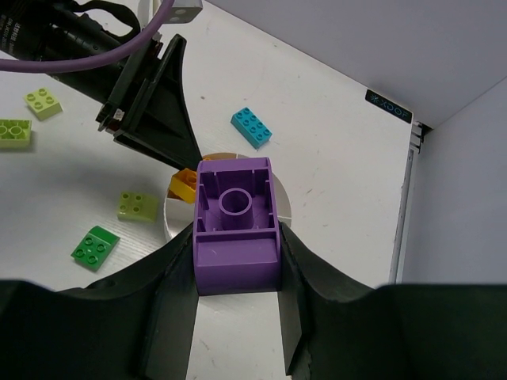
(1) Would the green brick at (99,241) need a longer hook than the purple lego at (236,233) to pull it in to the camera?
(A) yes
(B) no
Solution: A
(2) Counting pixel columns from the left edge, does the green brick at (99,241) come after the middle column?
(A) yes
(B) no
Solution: B
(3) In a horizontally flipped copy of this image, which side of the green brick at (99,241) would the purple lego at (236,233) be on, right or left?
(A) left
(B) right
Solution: A
